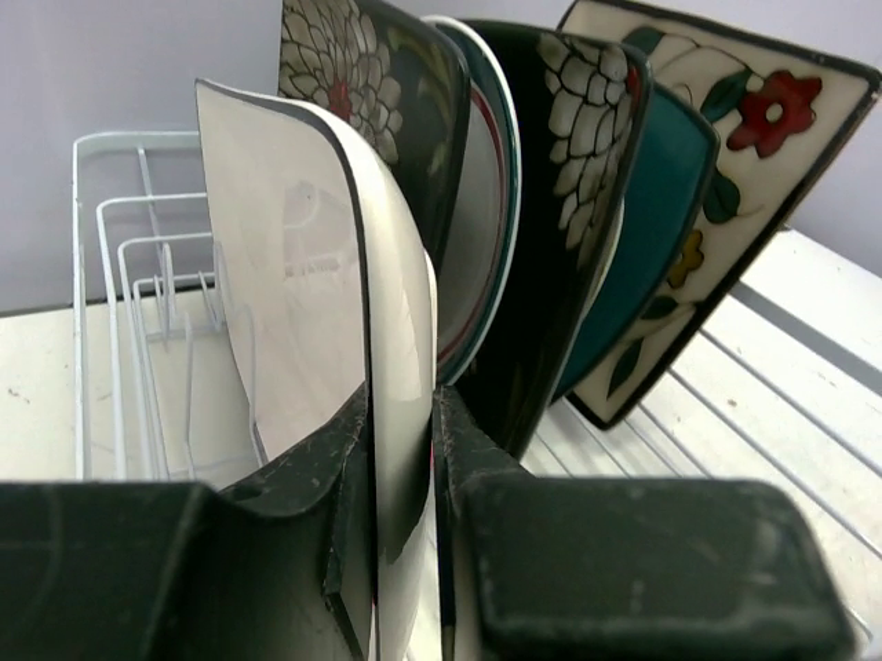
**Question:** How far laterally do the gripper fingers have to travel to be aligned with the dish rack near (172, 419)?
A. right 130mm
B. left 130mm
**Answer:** B

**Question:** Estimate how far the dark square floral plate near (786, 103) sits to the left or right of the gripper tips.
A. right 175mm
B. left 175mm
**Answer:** A

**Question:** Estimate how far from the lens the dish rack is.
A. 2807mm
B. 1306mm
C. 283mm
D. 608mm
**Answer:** C

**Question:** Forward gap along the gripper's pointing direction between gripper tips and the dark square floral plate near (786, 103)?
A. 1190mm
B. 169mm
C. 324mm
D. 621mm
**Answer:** B

